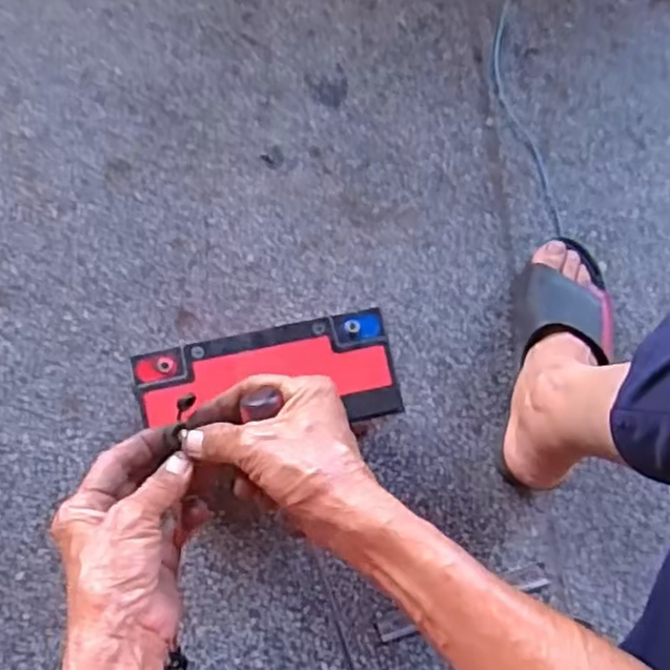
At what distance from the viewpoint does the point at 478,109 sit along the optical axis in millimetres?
756

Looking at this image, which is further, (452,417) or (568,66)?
(568,66)

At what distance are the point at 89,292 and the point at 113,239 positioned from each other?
0.05m

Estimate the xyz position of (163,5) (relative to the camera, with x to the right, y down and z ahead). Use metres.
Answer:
(-0.166, -0.315, 0.745)

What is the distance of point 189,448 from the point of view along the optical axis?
42.4 cm

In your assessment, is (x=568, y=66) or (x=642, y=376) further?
(x=568, y=66)

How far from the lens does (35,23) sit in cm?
72.9

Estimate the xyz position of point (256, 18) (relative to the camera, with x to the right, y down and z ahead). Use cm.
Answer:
(-7.8, -30.5, 75.3)

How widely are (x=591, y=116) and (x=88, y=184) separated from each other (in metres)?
0.49

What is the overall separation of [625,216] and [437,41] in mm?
252

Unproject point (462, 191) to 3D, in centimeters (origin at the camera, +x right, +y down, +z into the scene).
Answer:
(12.2, -13.5, 73.6)

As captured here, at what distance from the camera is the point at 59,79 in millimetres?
717

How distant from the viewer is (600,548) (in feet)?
2.20

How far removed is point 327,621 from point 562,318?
1.092ft

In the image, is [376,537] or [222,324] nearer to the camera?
[376,537]

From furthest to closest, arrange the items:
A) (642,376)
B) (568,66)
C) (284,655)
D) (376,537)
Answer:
1. (568,66)
2. (284,655)
3. (642,376)
4. (376,537)

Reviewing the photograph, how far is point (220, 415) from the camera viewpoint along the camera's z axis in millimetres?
433

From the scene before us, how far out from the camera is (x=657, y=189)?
2.485ft

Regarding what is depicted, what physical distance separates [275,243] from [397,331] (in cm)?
14.1

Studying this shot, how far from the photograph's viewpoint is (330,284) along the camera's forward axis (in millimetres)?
705

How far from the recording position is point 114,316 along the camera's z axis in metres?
0.68

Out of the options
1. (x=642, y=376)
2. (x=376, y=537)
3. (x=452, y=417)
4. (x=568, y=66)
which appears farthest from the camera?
(x=568, y=66)

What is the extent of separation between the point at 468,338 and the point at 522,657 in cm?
41.7
